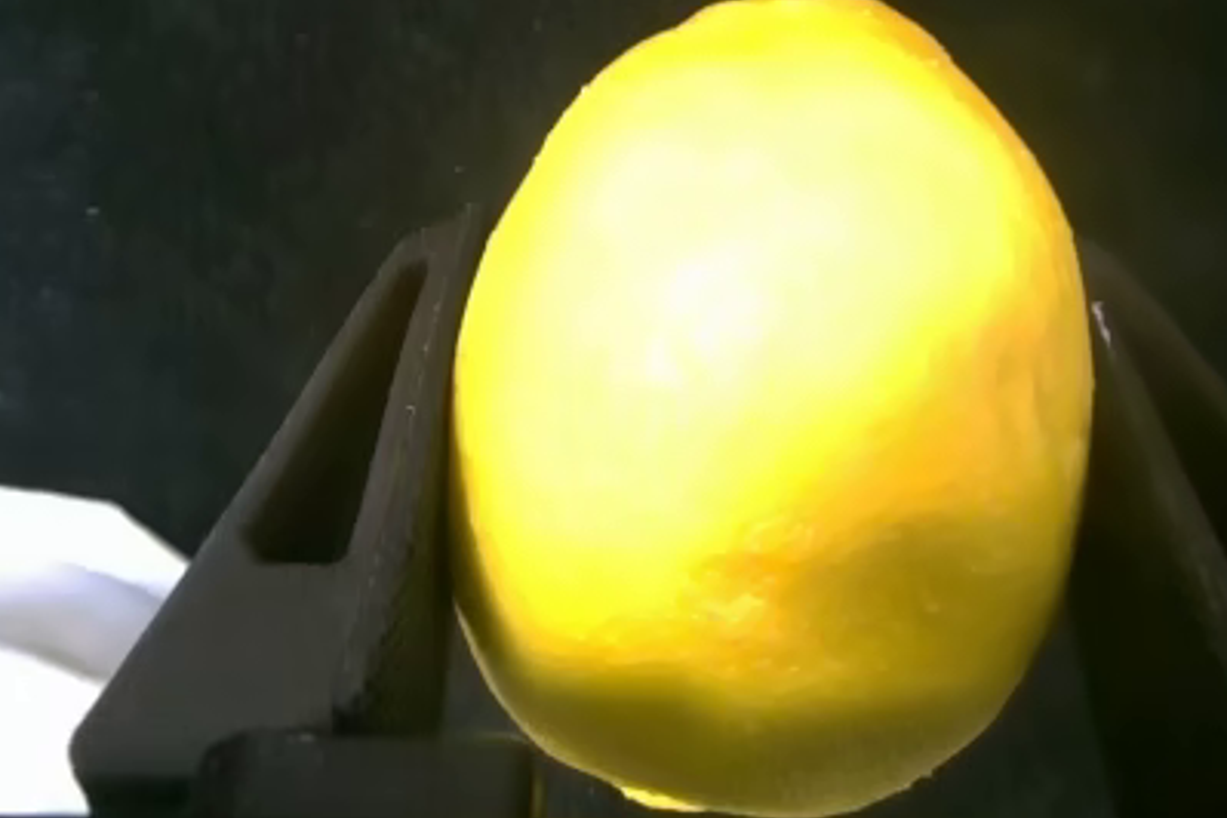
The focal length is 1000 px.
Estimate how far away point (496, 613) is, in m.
0.089
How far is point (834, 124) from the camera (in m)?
0.085
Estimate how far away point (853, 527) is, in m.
0.077
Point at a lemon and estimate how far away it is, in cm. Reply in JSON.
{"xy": [776, 382], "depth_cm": 7.5}
